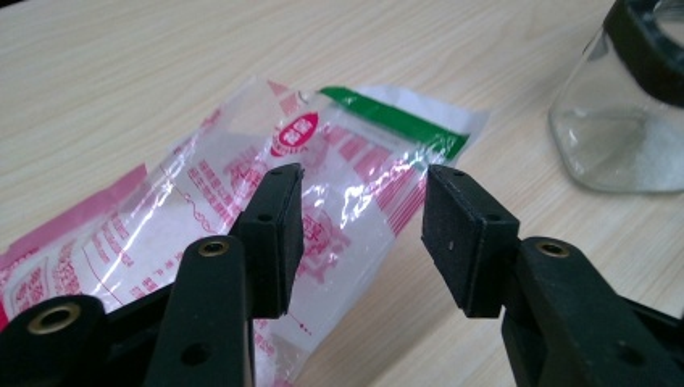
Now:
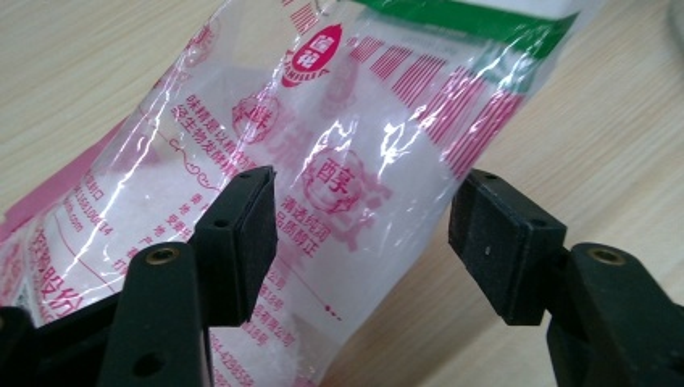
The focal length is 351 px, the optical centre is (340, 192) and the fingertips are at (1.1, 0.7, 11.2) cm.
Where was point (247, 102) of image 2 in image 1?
[243, 165]
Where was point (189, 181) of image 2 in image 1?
[195, 226]
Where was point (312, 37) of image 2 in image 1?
[295, 119]
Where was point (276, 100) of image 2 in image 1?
[265, 166]
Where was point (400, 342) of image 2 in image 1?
[354, 356]
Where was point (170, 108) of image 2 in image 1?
[185, 170]
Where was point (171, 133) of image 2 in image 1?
[185, 188]
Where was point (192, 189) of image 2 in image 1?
[198, 232]
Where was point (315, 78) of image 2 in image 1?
[297, 153]
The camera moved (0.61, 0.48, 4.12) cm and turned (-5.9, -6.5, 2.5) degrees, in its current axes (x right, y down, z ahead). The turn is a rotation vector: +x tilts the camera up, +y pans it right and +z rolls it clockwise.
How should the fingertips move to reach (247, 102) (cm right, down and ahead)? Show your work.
Match in image 1: (243, 165)
Lens distortion: small
With the camera's turn undone = (243, 165) rotated by (5.9, 6.5, -2.5) degrees = (282, 133)
Parallax in x = 282 - 247 = 35 px
Pixels from centre = 282 - 340 = -58 px
Depth = (focal length * move right - pixels from centre * move ahead) / parallax = (351 * 0.61 - (-58) * 4.12) / 35 = (214.11 - (-238.96)) / 35 = 453.07 / 35 = 12.9 cm
Right of the camera = (x - centre x) * depth / focal length = (247 - 340) * 12.9 / 351 = -3.4 cm
Down from the camera = (y - centre y) * depth / focal length = (102 - 192) * 12.9 / 351 = -3.3 cm
Offset = (right, down, depth) - fingertips = (-3.4, -3.3, 12.9) - (1.1, 0.7, 11.2) = (-4.5, -4.0, 1.7) cm
Would the fingertips close on that exact spot? no
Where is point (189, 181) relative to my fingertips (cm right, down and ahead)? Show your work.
Match in image 1: (195, 226)
Lens distortion: small
With the camera's turn undone = (195, 226) rotated by (5.9, 6.5, -2.5) degrees = (241, 194)
Parallax in x = 241 - 189 = 52 px
Pixels from centre = 241 - 340 = -99 px
Depth = (focal length * move right - pixels from centre * move ahead) / parallax = (351 * 0.61 - (-99) * 4.12) / 52 = (214.11 - (-407.88)) / 52 = 621.99 / 52 = 12.0 cm
Right of the camera = (x - centre x) * depth / focal length = (189 - 340) * 12.0 / 351 = -5.2 cm
Down from the camera = (y - centre y) * depth / focal length = (181 - 192) * 12.0 / 351 = -0.4 cm
Offset = (right, down, depth) - fingertips = (-5.2, -0.4, 12.0) - (1.1, 0.7, 11.2) = (-6.3, -1.1, 0.8) cm
Would the fingertips close on that exact spot? no
